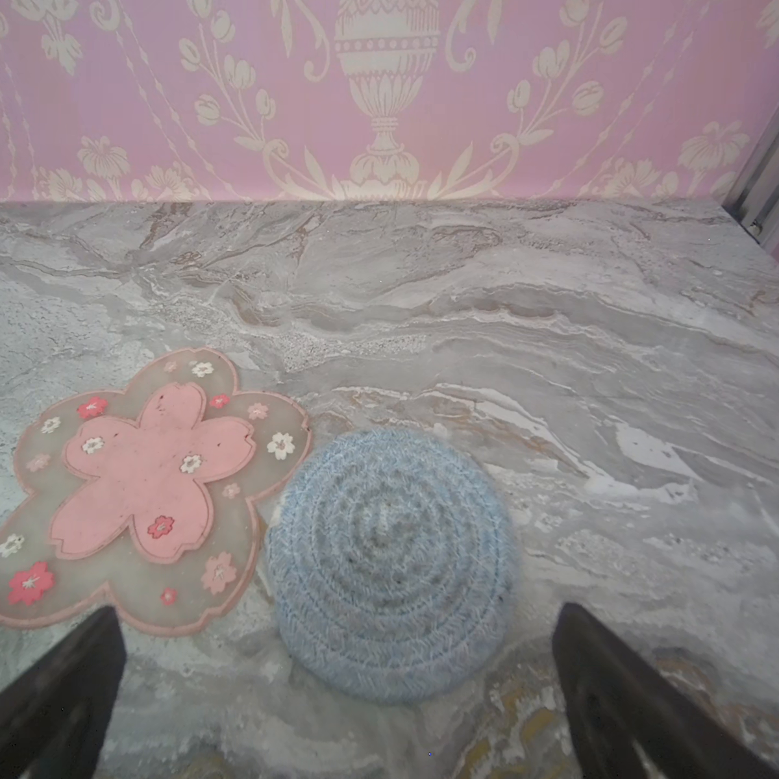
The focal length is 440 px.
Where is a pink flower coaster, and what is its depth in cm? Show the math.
Location: (147, 466)
Endpoints: (93, 604), (206, 349)
Size in pixels = √((206 − 93)² + (604 − 349)²) = 279 px
Real size ≈ 14.0 cm
Depth = focal length × real size / size in pixels = 440 × 14.0 / 279 = 22.1 cm
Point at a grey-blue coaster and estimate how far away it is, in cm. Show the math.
Location: (389, 542)
Endpoints: (273, 590), (514, 539)
Size in pixels = √((514 − 273)² + (590 − 539)²) = 246 px
Real size ≈ 10.2 cm
Depth = focal length × real size / size in pixels = 440 × 10.2 / 246 = 18.2 cm
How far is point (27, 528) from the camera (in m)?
0.202
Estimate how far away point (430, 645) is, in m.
0.163
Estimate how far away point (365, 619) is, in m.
0.170
